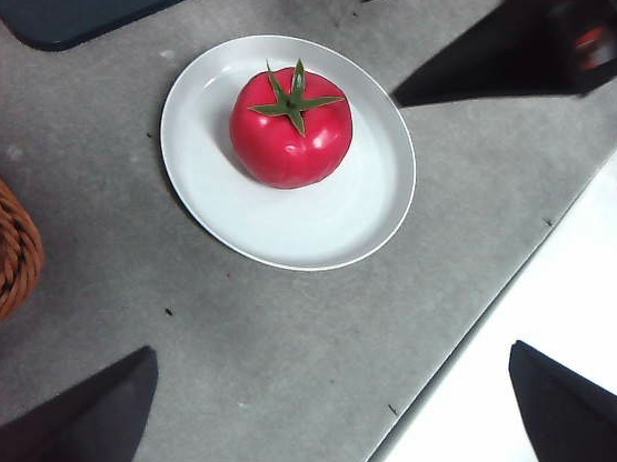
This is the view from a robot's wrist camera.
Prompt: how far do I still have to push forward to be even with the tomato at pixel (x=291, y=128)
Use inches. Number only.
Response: 8.1

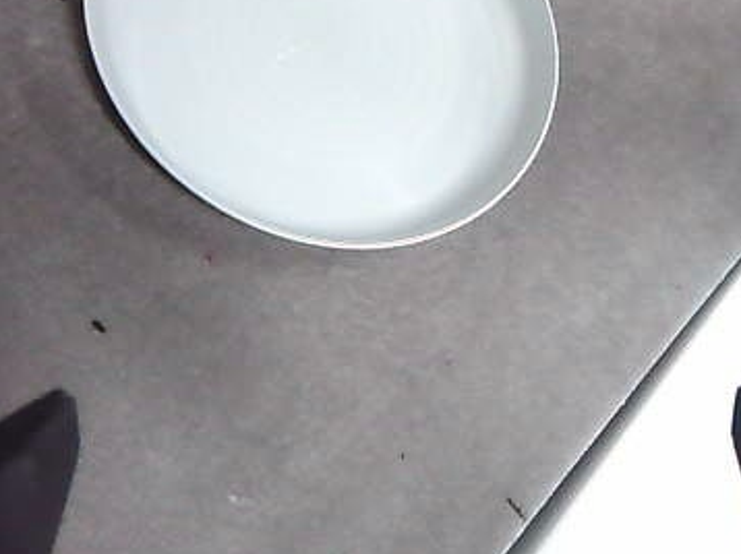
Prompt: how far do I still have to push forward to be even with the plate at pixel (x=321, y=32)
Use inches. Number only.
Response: 10.4

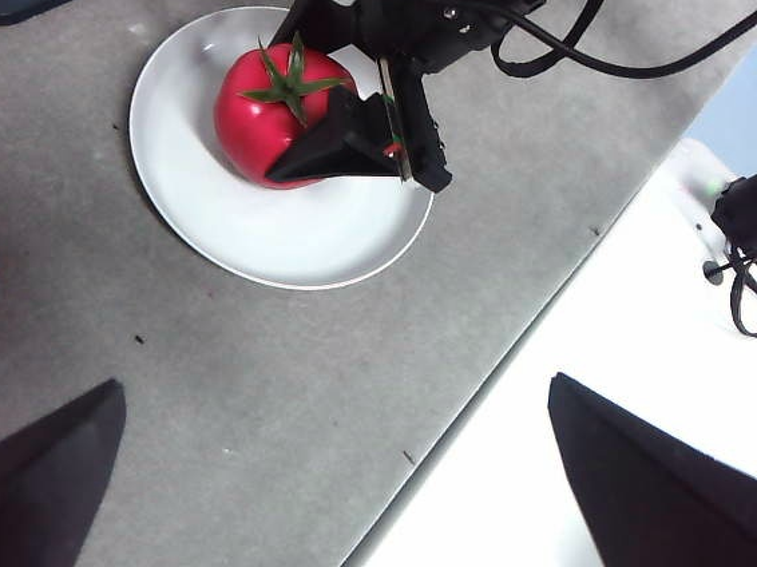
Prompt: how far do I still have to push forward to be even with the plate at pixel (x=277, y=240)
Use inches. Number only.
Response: 8.9

